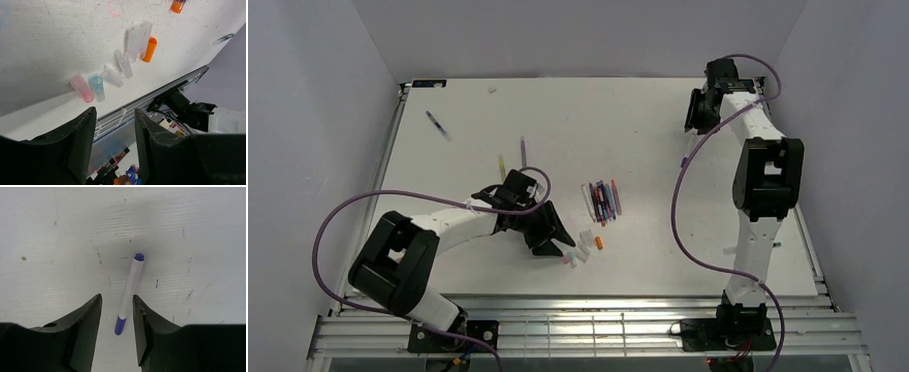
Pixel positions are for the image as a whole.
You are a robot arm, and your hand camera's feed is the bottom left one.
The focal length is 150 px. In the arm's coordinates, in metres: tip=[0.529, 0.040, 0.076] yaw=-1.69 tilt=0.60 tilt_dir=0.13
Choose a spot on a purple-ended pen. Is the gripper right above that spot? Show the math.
Purple-ended pen: pixel (130, 288)
Going straight down, the gripper lands at: (125, 281)
Error right in the image ~ 0.007 m
Error up in the image ~ -0.008 m
Image right, in the arm's axes = (cos(yaw), sin(yaw)) = (cos(-1.69), sin(-1.69)) = (-0.119, -0.993)
Image up, in the arm's axes = (-sin(yaw), cos(yaw)) = (0.993, -0.119)
Move = error right * image right + error up * image up = 0.007 * (-0.119, -0.993) + (-0.008) * (0.993, -0.119) = (-0.009, -0.006) m
Goal = tip + move = (0.529, 0.040) + (-0.009, -0.006) = (0.520, 0.034) m
Distance to move = sqrt((-0.009)**2 + (-0.006)**2) = 0.011 m
Lined up (within 0.02 m)? 0.011 < 0.02, so yes
